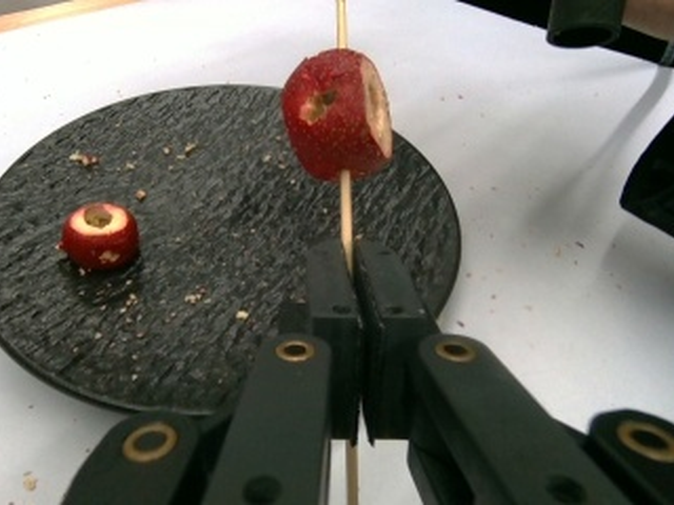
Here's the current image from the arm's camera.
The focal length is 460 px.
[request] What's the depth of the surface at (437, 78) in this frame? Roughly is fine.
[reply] Around 36cm
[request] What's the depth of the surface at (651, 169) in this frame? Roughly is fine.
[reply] Around 22cm
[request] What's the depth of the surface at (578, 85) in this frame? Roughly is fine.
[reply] Around 38cm
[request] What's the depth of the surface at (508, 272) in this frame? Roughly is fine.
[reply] Around 22cm
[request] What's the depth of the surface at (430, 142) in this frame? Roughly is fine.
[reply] Around 30cm
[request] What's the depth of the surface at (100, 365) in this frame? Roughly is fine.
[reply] Around 14cm
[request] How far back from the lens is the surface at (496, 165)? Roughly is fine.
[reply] Around 29cm
